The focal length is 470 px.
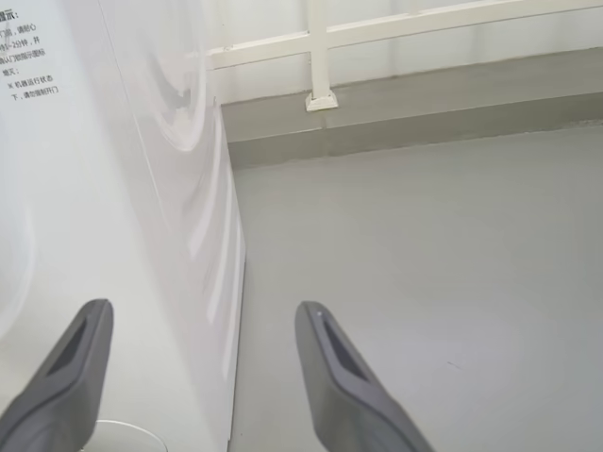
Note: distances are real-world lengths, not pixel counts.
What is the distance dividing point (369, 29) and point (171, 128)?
0.689 metres

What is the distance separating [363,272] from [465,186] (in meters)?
0.270

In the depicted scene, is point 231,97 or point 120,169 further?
point 231,97

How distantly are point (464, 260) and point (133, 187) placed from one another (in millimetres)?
572

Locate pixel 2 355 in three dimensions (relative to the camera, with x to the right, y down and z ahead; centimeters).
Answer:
(-25.8, 11.4, 35.2)

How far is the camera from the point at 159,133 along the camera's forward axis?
1.088 feet

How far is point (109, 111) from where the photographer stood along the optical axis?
24.5cm

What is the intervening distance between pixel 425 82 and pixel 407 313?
1.985ft

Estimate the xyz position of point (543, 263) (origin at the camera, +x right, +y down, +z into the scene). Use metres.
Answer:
(0.322, 0.053, 0.715)

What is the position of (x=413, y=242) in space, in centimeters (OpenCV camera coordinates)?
(16.8, 2.8, 77.6)

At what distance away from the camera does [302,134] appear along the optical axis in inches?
38.23

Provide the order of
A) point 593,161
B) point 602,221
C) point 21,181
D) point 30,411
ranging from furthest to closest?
point 593,161, point 602,221, point 21,181, point 30,411

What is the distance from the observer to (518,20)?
41.14 inches

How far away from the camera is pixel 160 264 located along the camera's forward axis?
31.7 cm

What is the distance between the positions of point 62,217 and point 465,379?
1.599 ft

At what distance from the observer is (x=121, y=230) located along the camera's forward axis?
278 millimetres

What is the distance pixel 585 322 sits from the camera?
0.631 meters

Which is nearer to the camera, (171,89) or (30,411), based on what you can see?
(30,411)

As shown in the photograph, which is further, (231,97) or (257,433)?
(231,97)

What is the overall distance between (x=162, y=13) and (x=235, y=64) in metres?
0.612

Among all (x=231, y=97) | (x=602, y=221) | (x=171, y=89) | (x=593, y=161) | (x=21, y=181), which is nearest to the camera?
(x=21, y=181)

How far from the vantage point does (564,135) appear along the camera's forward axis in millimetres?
969

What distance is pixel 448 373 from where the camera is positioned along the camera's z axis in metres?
0.585
